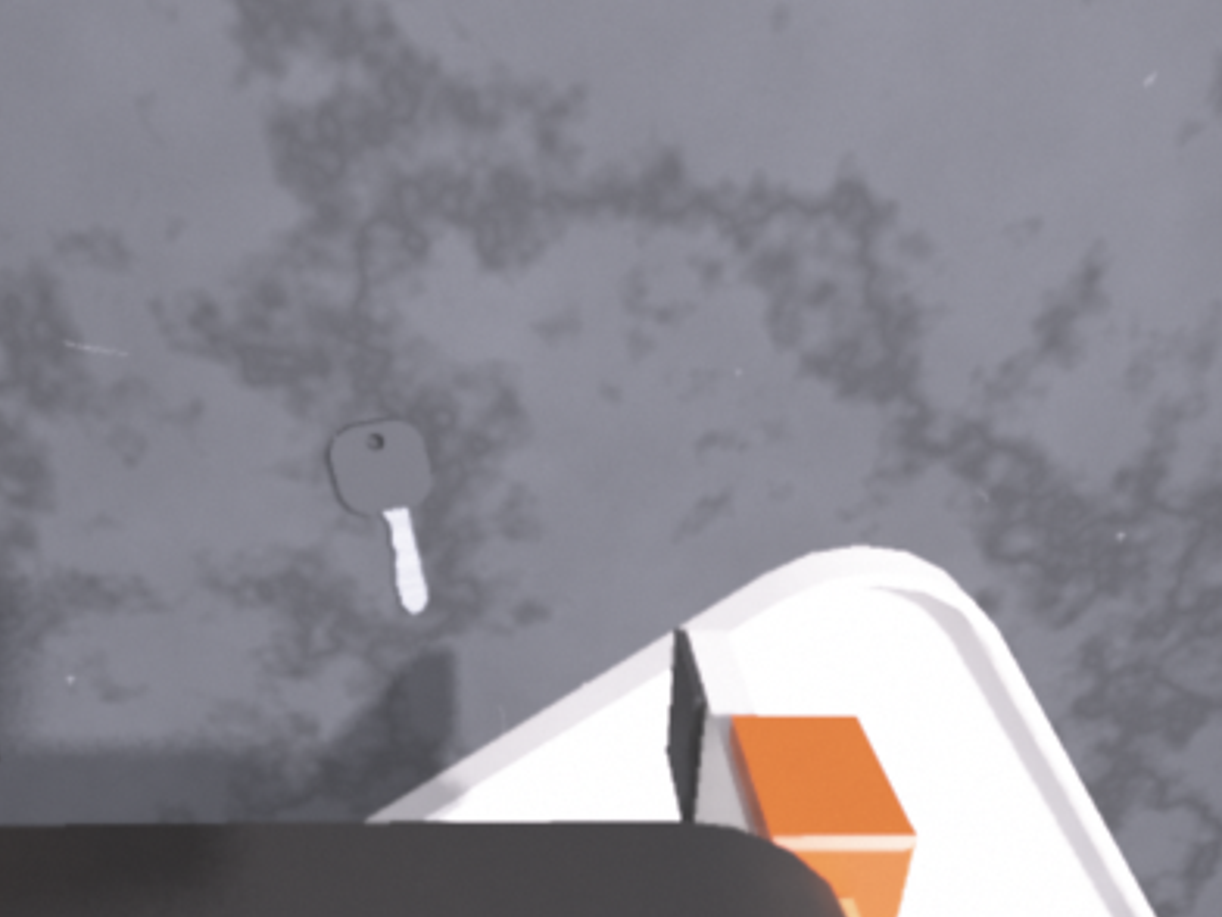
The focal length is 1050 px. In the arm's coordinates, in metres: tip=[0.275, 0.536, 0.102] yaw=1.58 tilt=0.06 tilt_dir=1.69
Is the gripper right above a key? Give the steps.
Key: at (388, 488)
Spot straight below the gripper: (357, 496)
Error right in the picture ~ 0.008 m
Error up in the picture ~ 0.002 m
Picture right, in the arm's axes = (cos(yaw), sin(yaw)) = (cos(1.58), sin(1.58)) = (-0.009, 1.000)
Picture up, in the arm's axes = (-sin(yaw), cos(yaw)) = (-1.000, -0.009)
Move = error right * picture right + error up * picture up = 0.008 * (-0.009, 1.000) + 0.002 * (-1.000, -0.009) = (-0.002, 0.008) m
New position = tip + move = (0.275, 0.536) + (-0.002, 0.008) = (0.273, 0.544) m
Distance to move = sqrt((-0.002)**2 + 0.008**2) = 0.008 m
Lined up (within 0.02 m)? 0.008 < 0.02, so yes
